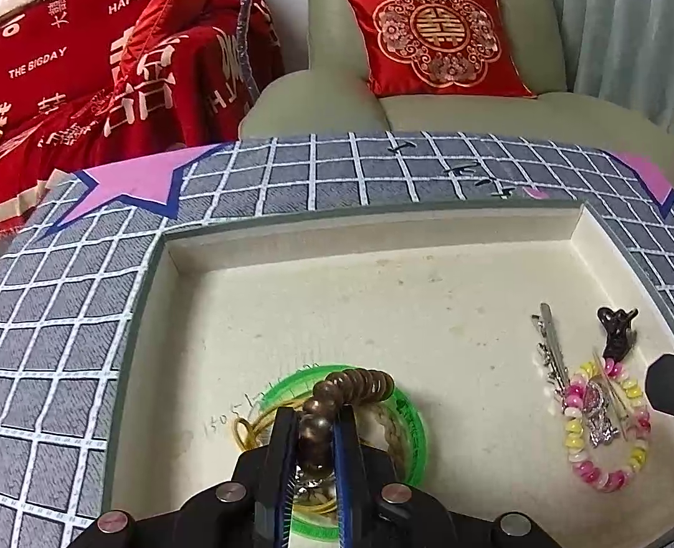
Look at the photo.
Operator: What's the depth of pixel (399, 244) in this frame? (Unit: m)
Robot: Roughly 0.24m from the viewpoint.
Operator: Which is closer to where the photo was taken from, the red cushion at (435, 37) or the round green dish at (414, 430)?
Robot: Should be the round green dish.
Operator: Compare the depth of the red blanket at (64, 81) and pixel (595, 542); which is closer to the camera?
Robot: Closer: pixel (595, 542)
Operator: From pixel (326, 331), how far is the red blanket at (64, 81)? (Unit: m)
Robot: They're about 1.51m apart.
Operator: what depth is the tray at (164, 293) at
(Unit: m)
Robot: Close to 0.20m.
Operator: Camera-to-pixel (253, 349) range? (Unit: m)
Robot: 0.19m from the camera.
Operator: which is nearer, pixel (263, 171) or pixel (342, 86)
Robot: Pixel (263, 171), I think.
